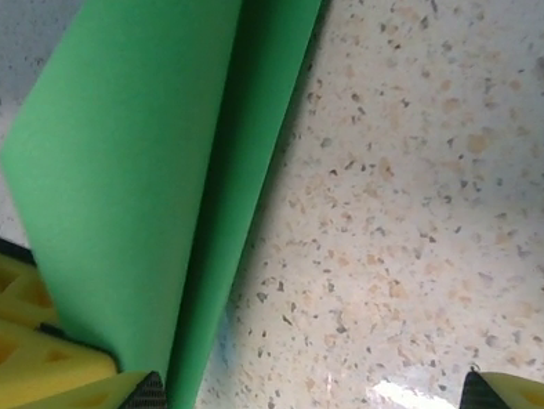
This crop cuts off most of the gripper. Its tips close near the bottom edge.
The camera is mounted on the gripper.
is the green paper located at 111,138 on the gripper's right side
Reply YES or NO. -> NO.
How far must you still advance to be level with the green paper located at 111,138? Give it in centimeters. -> 4.0 centimeters or so.
